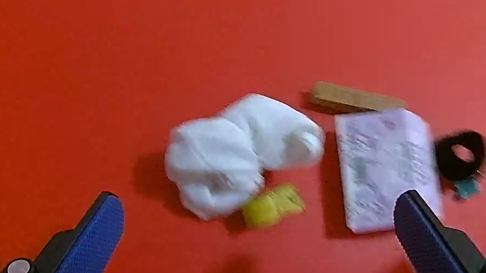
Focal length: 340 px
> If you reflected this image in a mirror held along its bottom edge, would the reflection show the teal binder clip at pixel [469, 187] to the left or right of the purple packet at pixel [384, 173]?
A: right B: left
A
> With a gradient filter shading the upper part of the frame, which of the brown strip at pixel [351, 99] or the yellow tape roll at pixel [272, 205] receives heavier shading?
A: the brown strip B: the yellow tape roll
A
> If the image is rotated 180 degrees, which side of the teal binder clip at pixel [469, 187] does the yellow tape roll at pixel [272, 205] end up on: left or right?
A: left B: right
B
